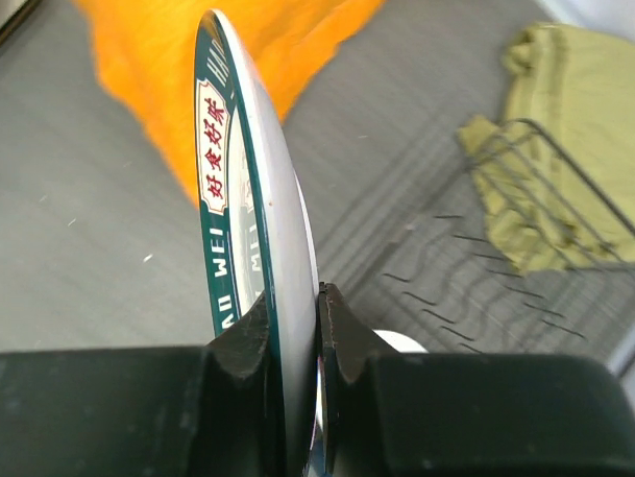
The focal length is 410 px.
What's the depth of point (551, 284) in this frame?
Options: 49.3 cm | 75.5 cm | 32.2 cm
49.3 cm
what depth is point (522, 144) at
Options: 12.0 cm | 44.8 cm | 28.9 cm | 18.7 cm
44.8 cm
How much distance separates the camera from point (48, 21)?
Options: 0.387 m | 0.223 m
0.387 m
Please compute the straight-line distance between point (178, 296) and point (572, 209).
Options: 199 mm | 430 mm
430 mm
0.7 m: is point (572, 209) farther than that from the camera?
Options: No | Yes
No
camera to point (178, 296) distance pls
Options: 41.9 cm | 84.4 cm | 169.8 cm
41.9 cm
